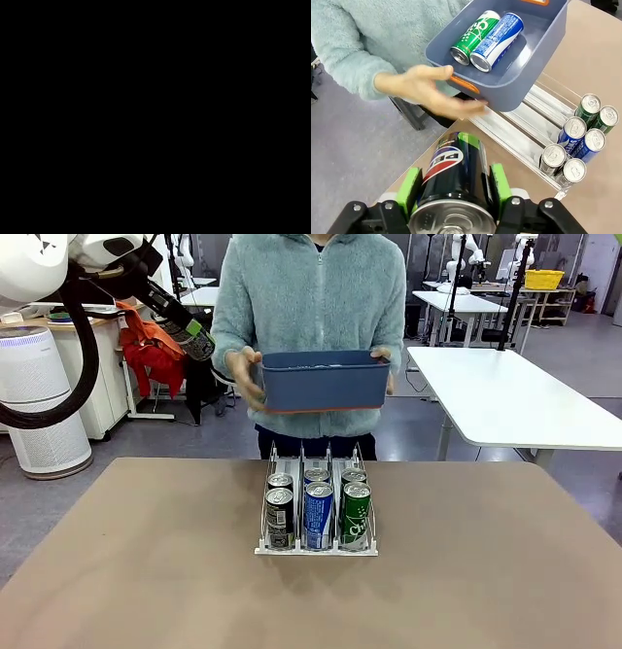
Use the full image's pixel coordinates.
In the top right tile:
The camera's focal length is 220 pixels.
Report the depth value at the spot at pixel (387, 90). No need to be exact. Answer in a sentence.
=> The depth is 0.39 m.
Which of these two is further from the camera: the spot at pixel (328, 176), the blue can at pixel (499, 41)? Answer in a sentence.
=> I think the spot at pixel (328, 176).
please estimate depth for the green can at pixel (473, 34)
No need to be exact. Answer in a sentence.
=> The green can at pixel (473, 34) sits about 0.42 m away.
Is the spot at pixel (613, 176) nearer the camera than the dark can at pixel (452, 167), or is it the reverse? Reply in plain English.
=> The dark can at pixel (452, 167), by the look of it.
